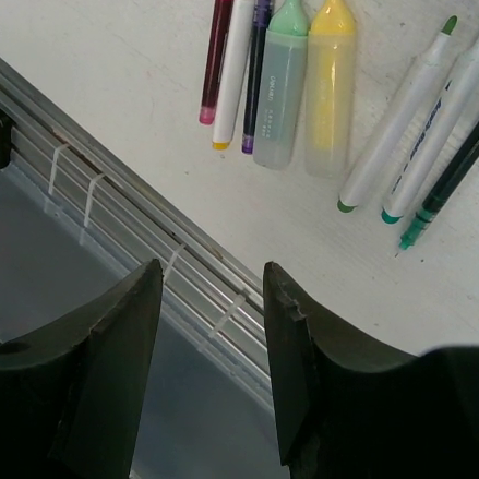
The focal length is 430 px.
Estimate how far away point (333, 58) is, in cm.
21.1
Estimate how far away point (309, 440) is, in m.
0.073
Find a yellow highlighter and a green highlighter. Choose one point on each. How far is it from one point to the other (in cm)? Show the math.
Yellow highlighter: pixel (332, 32), depth ≈ 20.6 cm
Green highlighter: pixel (288, 28), depth ≈ 21.6 cm
Offset across the image ≈ 2.1 cm
Depth offset = 21.6 - 20.6 = 1.0 cm
Straight-line distance = √(offset across the image² + depth offset²) = √(2.1² + 1.0²) = 2.3 cm
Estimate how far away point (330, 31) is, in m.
0.206
